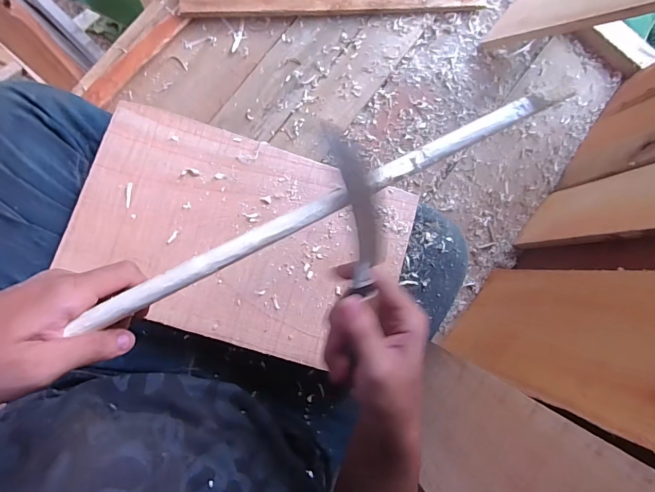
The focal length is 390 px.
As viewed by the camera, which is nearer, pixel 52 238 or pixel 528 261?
pixel 52 238

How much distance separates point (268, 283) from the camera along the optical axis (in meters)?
0.40

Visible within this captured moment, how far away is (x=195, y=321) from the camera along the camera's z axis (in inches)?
15.18

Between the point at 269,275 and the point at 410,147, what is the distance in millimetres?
382

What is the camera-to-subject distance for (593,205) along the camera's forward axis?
1.752 ft

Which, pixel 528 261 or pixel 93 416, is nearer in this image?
pixel 93 416

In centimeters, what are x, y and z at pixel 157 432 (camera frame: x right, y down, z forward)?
(-14.4, 15.8, 33.2)

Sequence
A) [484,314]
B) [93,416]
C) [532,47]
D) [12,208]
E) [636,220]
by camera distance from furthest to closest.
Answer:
[532,47] > [484,314] > [636,220] > [12,208] > [93,416]

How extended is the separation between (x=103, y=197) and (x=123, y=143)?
0.06 metres

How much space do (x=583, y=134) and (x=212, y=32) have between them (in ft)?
2.14

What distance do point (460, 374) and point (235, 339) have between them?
0.821 feet

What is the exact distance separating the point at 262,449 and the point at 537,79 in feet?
2.35

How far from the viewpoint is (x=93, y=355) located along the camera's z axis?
0.23 meters

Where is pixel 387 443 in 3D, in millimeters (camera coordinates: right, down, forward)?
(47, 154, 304)

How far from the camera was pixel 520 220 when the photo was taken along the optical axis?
662 mm

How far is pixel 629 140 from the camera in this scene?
21.65 inches

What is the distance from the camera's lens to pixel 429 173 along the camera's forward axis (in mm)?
661

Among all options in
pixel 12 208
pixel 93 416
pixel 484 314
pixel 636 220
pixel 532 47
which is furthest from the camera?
pixel 532 47

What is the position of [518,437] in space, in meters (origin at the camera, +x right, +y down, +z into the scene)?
(0.166, 0.165, 0.339)

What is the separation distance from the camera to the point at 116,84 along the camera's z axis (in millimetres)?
600

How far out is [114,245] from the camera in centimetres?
38.0

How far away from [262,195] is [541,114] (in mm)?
550

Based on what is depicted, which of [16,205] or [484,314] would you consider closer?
[16,205]
